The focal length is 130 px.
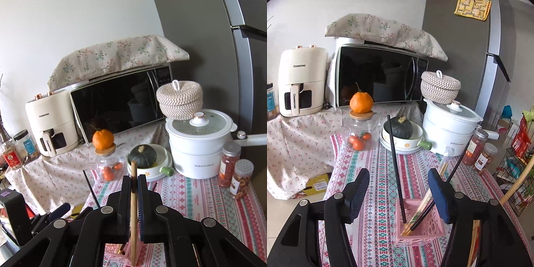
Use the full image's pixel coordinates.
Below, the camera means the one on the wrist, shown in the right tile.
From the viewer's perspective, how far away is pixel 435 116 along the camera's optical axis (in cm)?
43.7

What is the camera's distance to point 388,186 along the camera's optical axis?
1.075 feet

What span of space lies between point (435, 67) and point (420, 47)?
1.028ft

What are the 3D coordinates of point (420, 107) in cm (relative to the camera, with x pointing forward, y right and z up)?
(80.3, 12.7, 16.5)

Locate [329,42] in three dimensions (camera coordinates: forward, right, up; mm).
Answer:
(432, -353, 464)

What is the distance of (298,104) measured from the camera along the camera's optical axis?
13.33 inches

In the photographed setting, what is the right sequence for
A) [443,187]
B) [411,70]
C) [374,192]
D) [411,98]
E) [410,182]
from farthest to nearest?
1. [411,98]
2. [411,70]
3. [410,182]
4. [374,192]
5. [443,187]

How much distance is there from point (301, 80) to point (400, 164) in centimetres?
49.7

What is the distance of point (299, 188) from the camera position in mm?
390

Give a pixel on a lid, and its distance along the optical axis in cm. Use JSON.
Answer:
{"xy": [464, 112], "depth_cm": 46.3}

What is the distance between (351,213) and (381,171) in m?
0.320

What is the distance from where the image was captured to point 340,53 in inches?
13.68

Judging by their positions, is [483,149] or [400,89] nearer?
[483,149]

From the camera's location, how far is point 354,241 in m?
0.175

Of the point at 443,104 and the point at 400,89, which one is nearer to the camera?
the point at 443,104

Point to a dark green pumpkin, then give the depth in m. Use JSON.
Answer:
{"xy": [401, 127], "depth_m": 0.431}

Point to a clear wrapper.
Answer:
[425, 203]

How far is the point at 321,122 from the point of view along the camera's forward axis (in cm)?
47.1

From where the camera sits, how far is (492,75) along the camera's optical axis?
1.563 feet

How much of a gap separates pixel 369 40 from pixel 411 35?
20.6 cm
